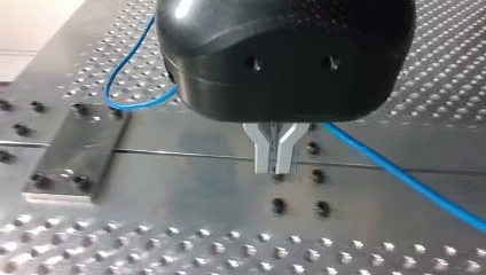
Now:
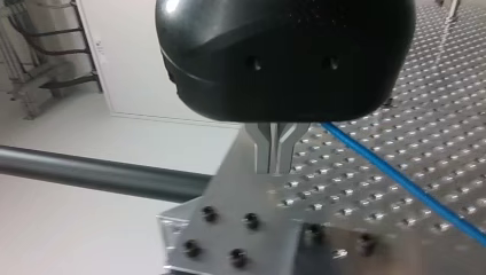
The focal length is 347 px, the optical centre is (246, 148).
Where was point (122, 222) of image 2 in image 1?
hidden
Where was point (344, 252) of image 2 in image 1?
[97, 119]
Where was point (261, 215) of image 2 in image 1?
[46, 103]
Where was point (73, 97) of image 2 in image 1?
out of view
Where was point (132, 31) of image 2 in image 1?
out of view
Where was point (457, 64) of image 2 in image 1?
out of view
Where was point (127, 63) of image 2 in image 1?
out of view
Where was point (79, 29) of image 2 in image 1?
out of view
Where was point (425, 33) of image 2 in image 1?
out of view
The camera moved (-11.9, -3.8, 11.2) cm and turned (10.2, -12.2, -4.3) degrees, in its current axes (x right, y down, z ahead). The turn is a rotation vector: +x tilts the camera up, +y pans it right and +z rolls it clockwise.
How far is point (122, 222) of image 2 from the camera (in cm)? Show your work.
Match in image 1: hidden, so can't triangulate
Estimated depth ~ 119.3 cm
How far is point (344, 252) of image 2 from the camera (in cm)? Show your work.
Match in image 1: (97, 119)
Lens distortion: small
With the camera's turn undone = (97, 119) rotated by (-10.2, 12.2, 4.3) degrees = (179, 173)
Shift in x = 179 - 344 = -165 px
Pixels from centre = 179 - 246 = -67 px
Depth = (focal length * move right - pixels from centre * move ahead) / shift = (347 * (-11.9) - (-67) * 11.2) / (-165) = (-4129.3 - (-750.4)) / (-165) = -3378.9 / (-165) = 20.5 cm
